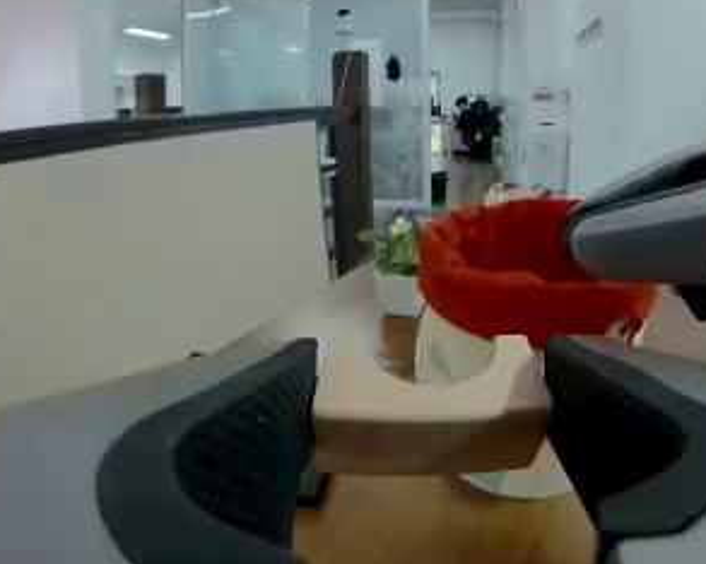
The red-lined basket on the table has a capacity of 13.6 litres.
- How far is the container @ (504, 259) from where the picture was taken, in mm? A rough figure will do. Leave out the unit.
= 342
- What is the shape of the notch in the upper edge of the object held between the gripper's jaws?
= A semicircle
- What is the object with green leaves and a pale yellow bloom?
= A potted flowering plant
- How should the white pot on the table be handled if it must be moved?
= It should be held by its sides and kept upright so that the flowers and leaves are not damaged.
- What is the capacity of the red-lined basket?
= 13.6 litres
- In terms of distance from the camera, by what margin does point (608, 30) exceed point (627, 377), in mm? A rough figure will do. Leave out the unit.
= 1075
